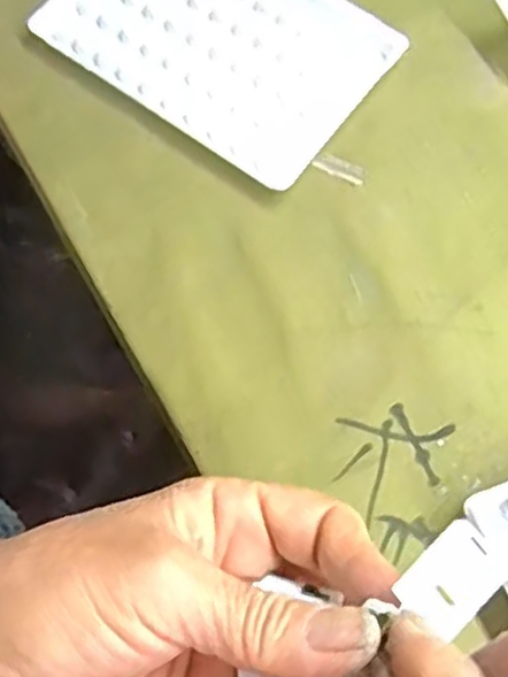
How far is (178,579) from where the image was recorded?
0.201 meters

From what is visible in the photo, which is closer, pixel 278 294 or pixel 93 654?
pixel 93 654

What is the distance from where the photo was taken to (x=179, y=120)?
33.2 cm

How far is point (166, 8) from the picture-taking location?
0.351 meters

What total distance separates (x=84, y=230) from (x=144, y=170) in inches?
1.33

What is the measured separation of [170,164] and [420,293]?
108mm

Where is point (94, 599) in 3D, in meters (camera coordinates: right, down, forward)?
(-0.039, 0.064, 0.198)

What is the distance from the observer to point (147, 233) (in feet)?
1.020

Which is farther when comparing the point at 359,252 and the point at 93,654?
the point at 359,252

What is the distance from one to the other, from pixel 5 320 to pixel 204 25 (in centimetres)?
72.4

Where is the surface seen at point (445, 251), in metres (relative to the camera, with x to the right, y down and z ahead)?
(0.073, -0.033, 0.319)

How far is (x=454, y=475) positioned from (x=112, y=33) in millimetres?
224

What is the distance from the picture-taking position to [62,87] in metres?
0.334

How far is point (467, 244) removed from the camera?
0.322m

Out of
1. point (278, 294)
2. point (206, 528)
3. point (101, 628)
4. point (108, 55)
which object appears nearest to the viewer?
point (101, 628)

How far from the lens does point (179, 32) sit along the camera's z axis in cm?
34.6

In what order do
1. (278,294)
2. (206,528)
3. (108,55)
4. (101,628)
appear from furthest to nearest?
(108,55), (278,294), (206,528), (101,628)

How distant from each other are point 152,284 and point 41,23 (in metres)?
0.124

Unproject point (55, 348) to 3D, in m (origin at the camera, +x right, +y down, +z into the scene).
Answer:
(-0.253, 0.013, 1.036)

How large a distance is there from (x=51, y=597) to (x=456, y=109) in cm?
25.5

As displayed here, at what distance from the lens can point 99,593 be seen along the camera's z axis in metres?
0.198

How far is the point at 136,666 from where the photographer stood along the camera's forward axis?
203mm
